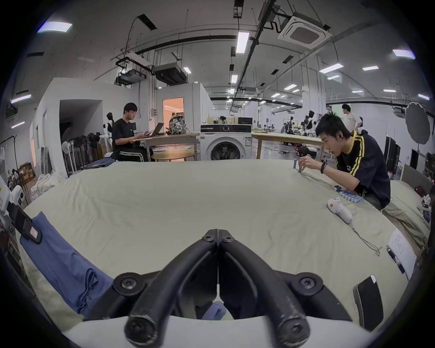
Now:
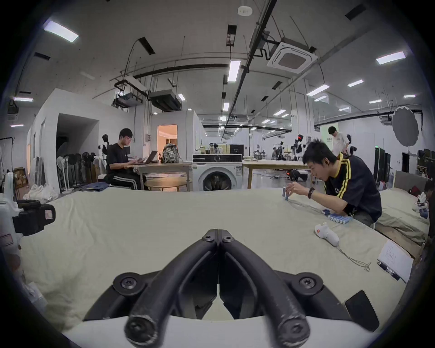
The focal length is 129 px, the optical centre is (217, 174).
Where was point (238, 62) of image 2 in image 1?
[246, 34]
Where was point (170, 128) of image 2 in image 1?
[176, 101]
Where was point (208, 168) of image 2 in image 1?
[216, 139]
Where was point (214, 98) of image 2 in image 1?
[221, 70]
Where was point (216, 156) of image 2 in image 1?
[225, 126]
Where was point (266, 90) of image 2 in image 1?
[276, 63]
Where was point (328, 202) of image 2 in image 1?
[340, 179]
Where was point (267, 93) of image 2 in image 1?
[277, 66]
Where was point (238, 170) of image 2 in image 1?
[248, 140]
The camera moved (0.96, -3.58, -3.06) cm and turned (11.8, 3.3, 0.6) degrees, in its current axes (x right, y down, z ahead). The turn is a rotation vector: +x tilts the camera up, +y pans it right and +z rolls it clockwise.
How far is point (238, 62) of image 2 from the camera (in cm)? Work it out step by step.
In image 1: (246, 34)
Lens distortion: too large to triangulate
Depth by eye ~ 265.4 cm
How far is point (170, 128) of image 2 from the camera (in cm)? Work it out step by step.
In image 1: (176, 101)
Lens distortion: too large to triangulate
Depth by eye ~ 643.5 cm
